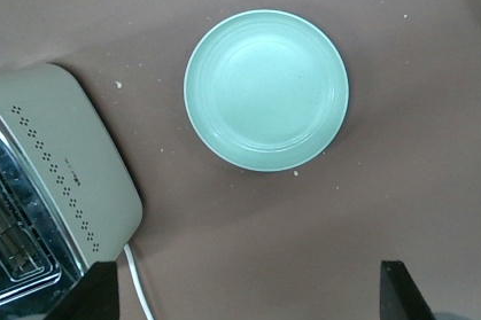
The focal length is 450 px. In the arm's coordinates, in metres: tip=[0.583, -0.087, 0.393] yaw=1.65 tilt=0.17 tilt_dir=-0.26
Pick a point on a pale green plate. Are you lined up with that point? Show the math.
Pale green plate: pixel (266, 90)
Spot straight below the gripper: (289, 73)
Error right in the picture ≈ -0.029 m
Error up in the picture ≈ -0.021 m
Picture right, in the arm's axes = (cos(yaw), sin(yaw)) = (cos(1.65), sin(1.65)) = (-0.079, 0.997)
Picture up, in the arm's axes = (-sin(yaw), cos(yaw)) = (-0.997, -0.079)
Move = error right · picture right + error up · picture up = -0.029 · (-0.079, 0.997) + (-0.021) · (-0.997, -0.079) = (0.023, -0.027) m
New position = tip + move = (0.583, -0.087) + (0.023, -0.027) = (0.606, -0.114) m
Distance to move = √(0.023² + (-0.027)²) = 0.035 m
Lined up (within 0.02 m)? 0.035 ≥ 0.02, so no
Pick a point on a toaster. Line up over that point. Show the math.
Toaster: pixel (45, 154)
Spot straight below the gripper: (289, 73)
Error right in the picture ≈ -0.236 m
Error up in the picture ≈ -0.052 m
Picture right, in the arm's axes = (cos(yaw), sin(yaw)) = (cos(1.65), sin(1.65)) = (-0.079, 0.997)
Picture up, in the arm's axes = (-sin(yaw), cos(yaw)) = (-0.997, -0.079)
Move = error right · picture right + error up · picture up = -0.236 · (-0.079, 0.997) + (-0.052) · (-0.997, -0.079) = (0.070, -0.231) m
New position = tip + move = (0.583, -0.087) + (0.070, -0.231) = (0.653, -0.318) m
Distance to move = √(0.070² + (-0.231)²) = 0.241 m
Lined up to begin with (within 0.02 m)? 0.241 ≥ 0.02, so no
